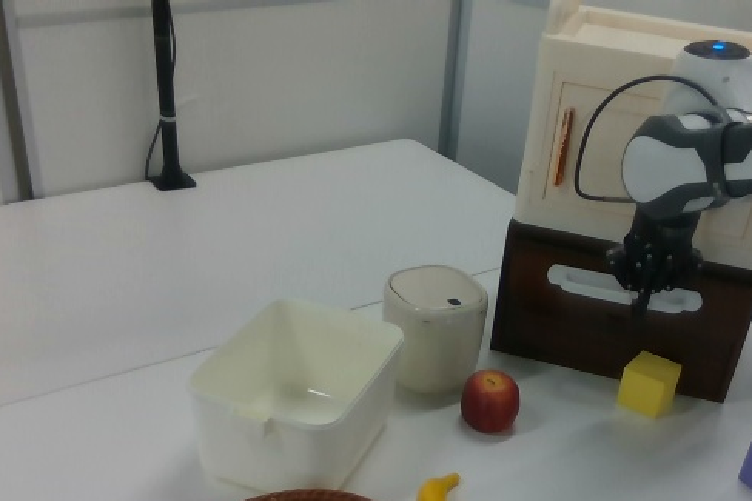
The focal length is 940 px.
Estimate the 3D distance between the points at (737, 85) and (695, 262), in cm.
26.4
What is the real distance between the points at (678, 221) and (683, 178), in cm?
20.6
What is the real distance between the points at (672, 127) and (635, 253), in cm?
26.3
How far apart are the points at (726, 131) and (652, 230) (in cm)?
27.4
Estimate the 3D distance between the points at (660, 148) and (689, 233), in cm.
22.8
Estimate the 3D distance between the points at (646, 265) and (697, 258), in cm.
6.6
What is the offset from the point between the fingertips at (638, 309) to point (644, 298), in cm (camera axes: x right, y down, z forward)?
0.2, -1.2, -2.6
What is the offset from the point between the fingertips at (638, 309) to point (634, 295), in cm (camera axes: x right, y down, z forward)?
-1.2, -1.6, -2.6
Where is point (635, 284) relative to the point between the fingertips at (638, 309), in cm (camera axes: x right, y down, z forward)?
-1.2, -2.9, -3.8
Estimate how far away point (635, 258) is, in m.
1.157
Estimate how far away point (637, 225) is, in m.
1.122
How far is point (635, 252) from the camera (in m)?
1.150
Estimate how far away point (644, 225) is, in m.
1.110
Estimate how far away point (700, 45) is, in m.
0.980
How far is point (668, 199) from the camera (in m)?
0.918
